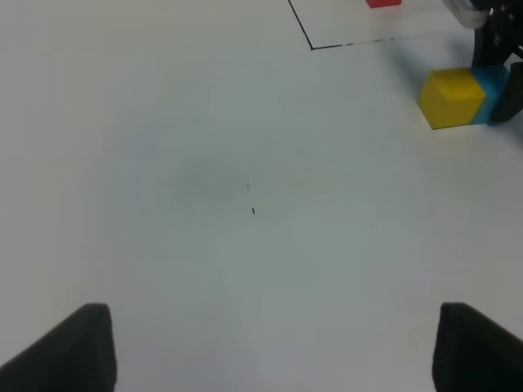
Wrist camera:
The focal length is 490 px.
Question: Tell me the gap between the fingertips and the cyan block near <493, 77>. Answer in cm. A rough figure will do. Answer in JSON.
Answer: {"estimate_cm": 42}

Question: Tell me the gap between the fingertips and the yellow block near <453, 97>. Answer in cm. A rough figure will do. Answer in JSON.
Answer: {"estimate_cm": 38}

